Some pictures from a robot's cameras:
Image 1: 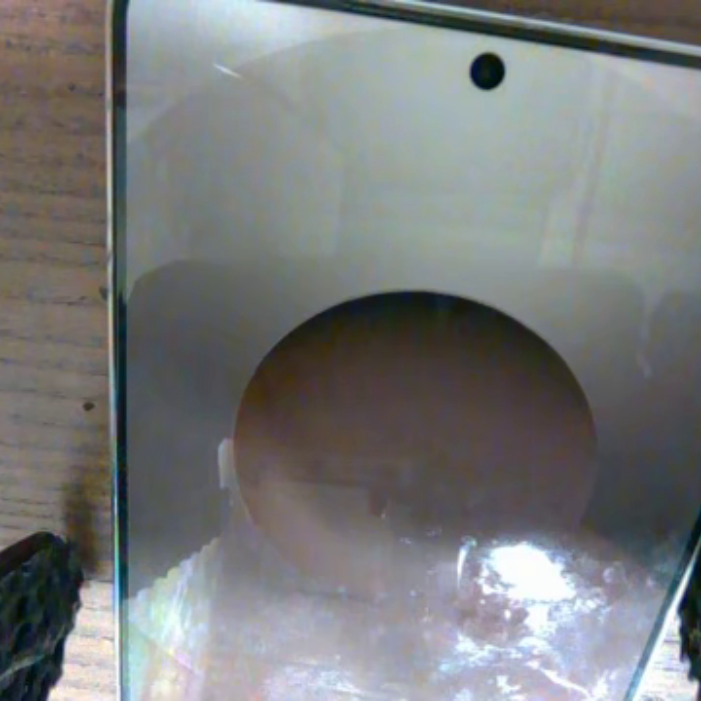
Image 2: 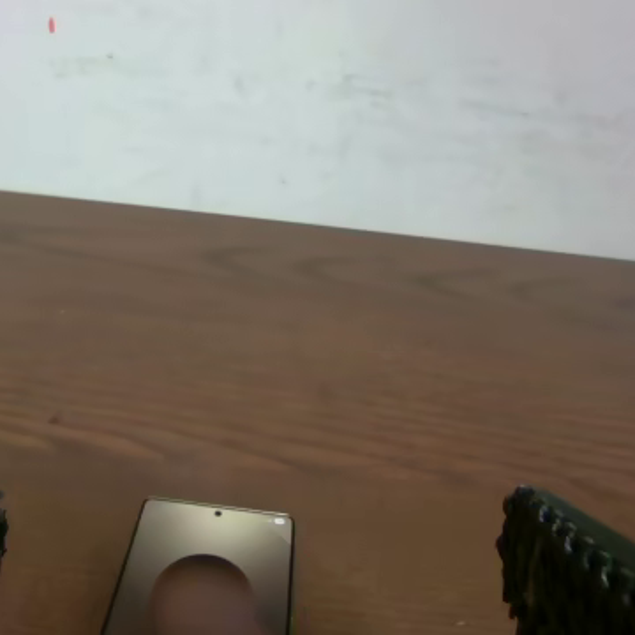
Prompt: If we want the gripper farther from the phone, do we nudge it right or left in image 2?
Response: right

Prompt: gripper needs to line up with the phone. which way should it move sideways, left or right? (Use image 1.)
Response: right

